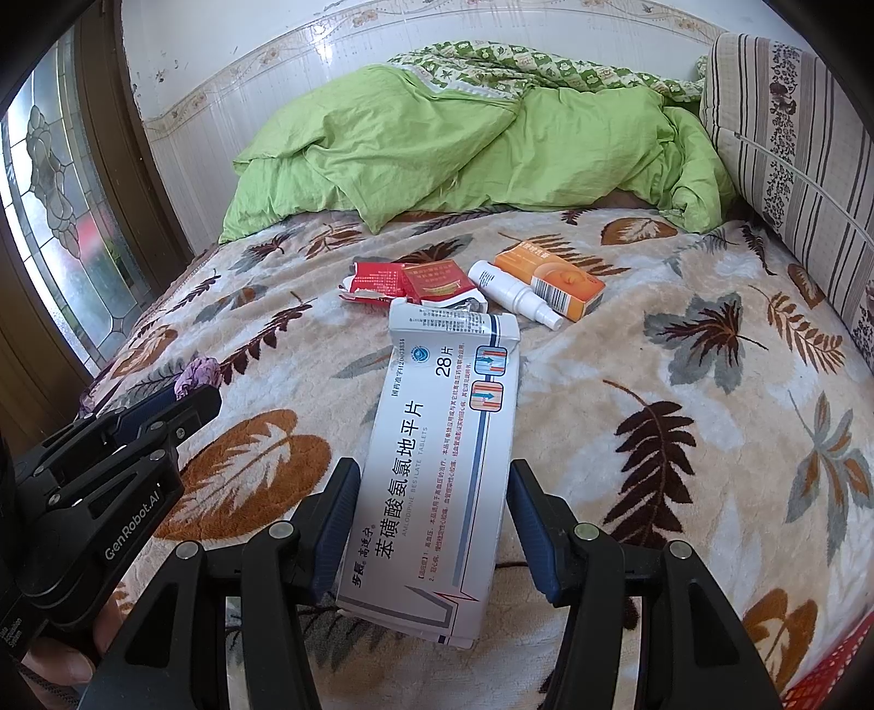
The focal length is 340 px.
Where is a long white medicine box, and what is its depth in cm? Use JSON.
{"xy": [443, 465], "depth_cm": 11.1}
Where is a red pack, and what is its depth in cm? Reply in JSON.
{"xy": [415, 284], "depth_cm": 29.8}
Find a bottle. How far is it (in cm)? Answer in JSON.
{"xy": [517, 295], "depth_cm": 27.9}
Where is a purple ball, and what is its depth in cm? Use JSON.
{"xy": [198, 374], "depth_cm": 15.1}
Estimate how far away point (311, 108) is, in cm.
46.8
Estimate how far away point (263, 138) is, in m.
0.552
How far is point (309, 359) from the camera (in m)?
0.295
